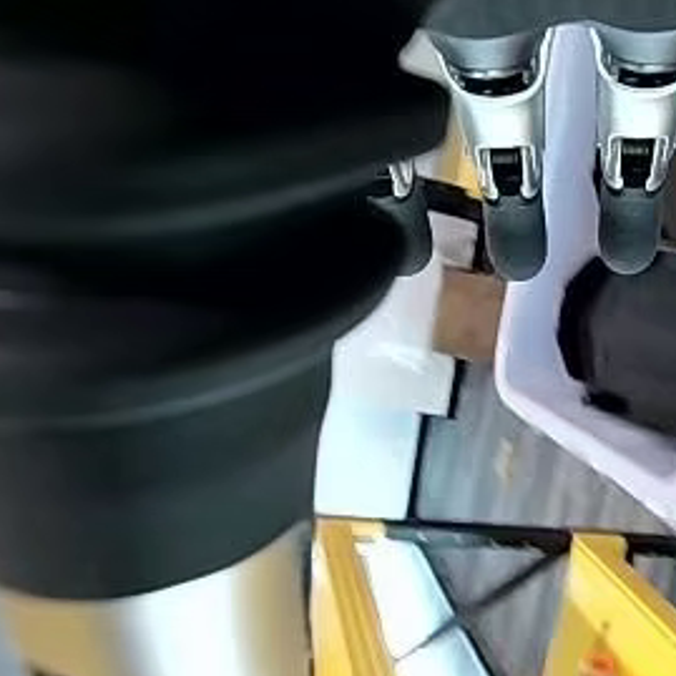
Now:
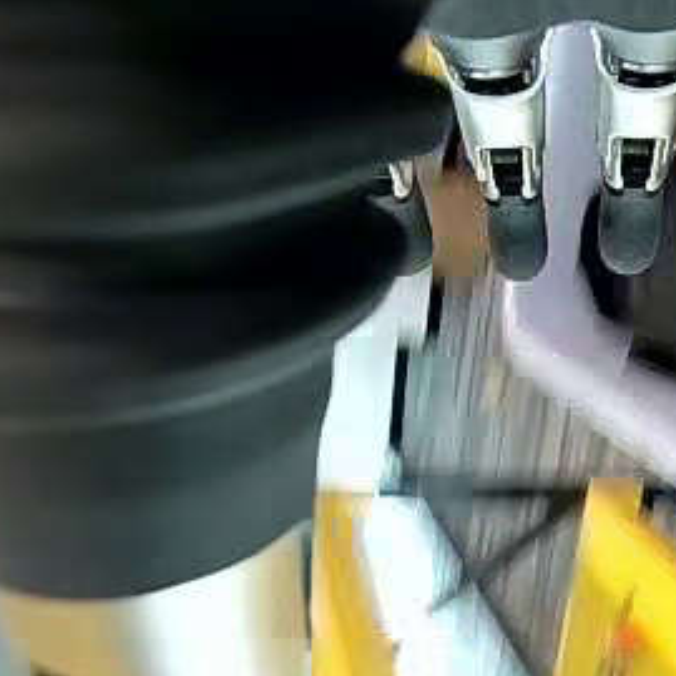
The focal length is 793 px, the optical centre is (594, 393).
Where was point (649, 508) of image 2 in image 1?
[631, 561]
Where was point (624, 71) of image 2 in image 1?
on the gripper
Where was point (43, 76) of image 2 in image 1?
on the gripper
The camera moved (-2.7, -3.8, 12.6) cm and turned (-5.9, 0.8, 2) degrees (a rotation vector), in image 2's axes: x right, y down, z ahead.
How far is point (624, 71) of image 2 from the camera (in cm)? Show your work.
Same point in image 1: it moves with the camera, so can't triangulate
Estimated depth ≈ 13.5 cm
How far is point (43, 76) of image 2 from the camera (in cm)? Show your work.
Same point in image 1: it moves with the camera, so can't triangulate
Estimated depth ≈ 4.7 cm
